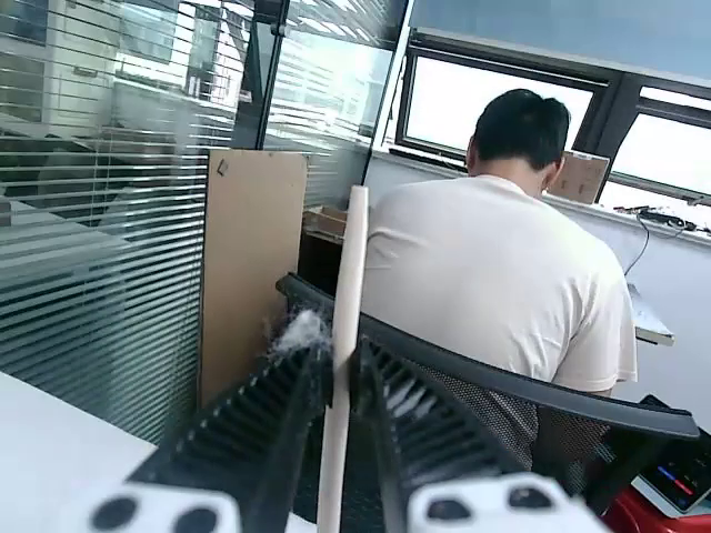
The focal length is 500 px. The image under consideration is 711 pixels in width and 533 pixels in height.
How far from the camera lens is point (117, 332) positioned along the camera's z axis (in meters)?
1.152

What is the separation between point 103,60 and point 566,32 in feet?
5.628

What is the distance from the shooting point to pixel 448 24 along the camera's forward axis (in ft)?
6.914

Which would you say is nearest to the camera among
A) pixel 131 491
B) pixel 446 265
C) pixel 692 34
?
pixel 131 491

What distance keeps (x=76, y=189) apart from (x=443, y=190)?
68.7 cm

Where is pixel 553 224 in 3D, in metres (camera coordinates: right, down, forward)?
(0.293, -0.066, 0.783)

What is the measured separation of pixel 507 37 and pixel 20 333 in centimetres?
194.8

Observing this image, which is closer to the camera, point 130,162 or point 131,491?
point 131,491

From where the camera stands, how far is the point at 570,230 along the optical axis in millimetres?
783

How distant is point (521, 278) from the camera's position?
0.748m

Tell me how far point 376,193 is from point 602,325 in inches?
63.93

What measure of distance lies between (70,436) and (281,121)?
1.164 meters

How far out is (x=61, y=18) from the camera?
805mm

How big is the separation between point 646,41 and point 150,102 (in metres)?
1.772

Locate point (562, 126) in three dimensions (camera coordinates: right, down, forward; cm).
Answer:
(34.3, -24.6, 87.9)

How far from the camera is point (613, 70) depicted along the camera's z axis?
1.969 m

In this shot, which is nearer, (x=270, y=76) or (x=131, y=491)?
(x=131, y=491)

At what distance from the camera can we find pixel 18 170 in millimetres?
839

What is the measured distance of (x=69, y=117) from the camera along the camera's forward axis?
89.4 centimetres

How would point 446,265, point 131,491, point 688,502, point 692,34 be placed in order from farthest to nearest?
point 692,34 > point 688,502 > point 446,265 > point 131,491

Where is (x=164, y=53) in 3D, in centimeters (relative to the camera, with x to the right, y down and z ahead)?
(-41.3, -43.8, 103.4)

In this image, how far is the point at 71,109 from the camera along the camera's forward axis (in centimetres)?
89.2
